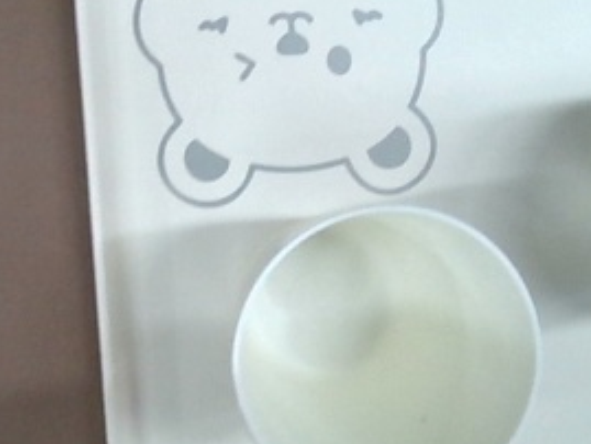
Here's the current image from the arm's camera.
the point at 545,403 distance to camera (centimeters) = 30.9
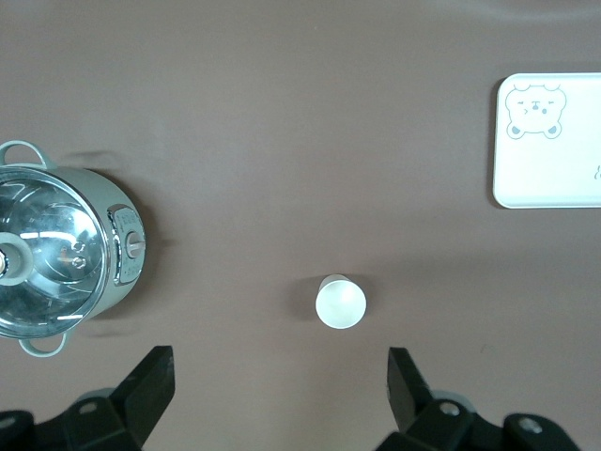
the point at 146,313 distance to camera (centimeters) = 64.5
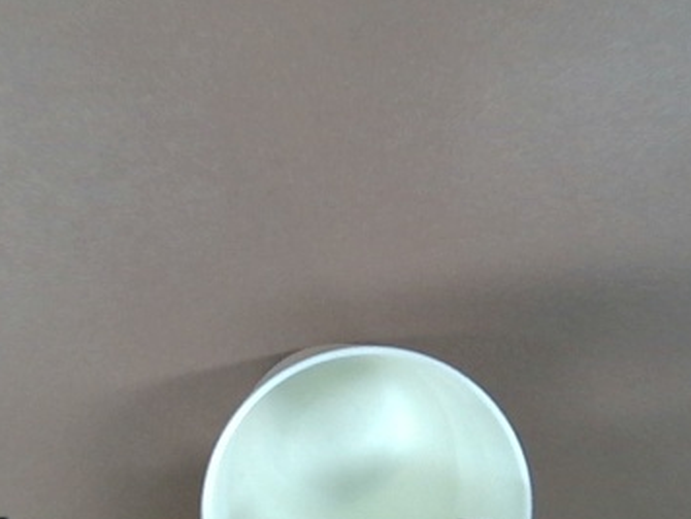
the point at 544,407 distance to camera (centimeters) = 26.4
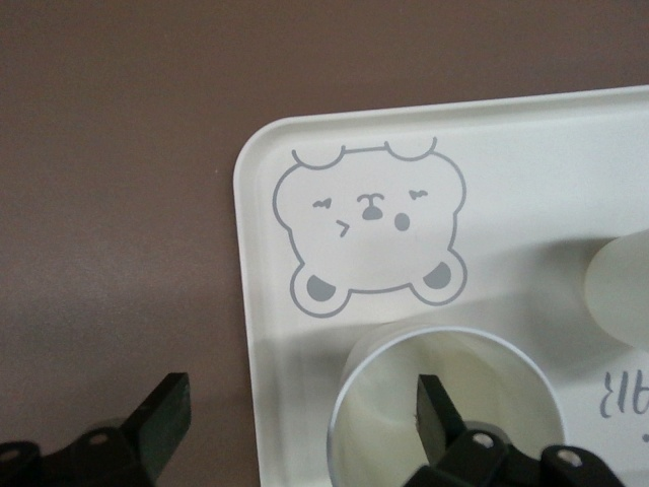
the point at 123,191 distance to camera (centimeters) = 21.2
